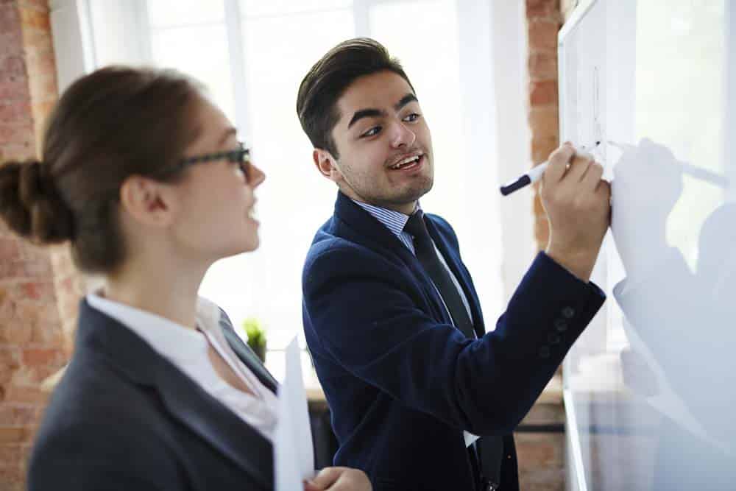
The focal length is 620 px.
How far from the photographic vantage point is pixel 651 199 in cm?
68

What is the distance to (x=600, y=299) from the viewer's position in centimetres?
78

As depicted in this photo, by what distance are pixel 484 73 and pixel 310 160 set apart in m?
0.79

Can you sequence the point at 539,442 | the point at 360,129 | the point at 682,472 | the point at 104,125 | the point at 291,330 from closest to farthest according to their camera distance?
1. the point at 682,472
2. the point at 104,125
3. the point at 360,129
4. the point at 539,442
5. the point at 291,330

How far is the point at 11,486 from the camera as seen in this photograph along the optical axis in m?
2.47

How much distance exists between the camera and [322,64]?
3.79 feet

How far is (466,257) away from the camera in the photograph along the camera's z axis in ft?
8.19

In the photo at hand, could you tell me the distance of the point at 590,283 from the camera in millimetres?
786

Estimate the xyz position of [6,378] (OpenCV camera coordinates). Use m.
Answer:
(-1.41, 0.52, 2.41)

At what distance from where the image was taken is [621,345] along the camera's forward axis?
901 mm

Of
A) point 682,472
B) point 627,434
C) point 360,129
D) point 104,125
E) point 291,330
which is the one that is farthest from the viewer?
point 291,330

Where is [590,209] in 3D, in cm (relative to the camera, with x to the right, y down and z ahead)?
(28, -5, 79)

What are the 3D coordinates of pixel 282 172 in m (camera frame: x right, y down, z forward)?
(-0.36, -0.31, 2.61)

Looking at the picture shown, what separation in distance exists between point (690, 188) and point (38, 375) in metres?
2.48

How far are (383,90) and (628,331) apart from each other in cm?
60

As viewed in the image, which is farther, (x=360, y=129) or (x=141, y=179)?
(x=360, y=129)

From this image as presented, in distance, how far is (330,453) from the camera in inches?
91.5

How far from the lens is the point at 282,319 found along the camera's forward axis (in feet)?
8.91

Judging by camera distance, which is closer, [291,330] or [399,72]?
[399,72]

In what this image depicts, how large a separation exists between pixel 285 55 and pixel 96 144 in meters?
1.93

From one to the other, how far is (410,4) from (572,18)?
1.28 meters

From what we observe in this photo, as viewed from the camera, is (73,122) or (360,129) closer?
(73,122)

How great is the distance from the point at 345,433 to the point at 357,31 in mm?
1772
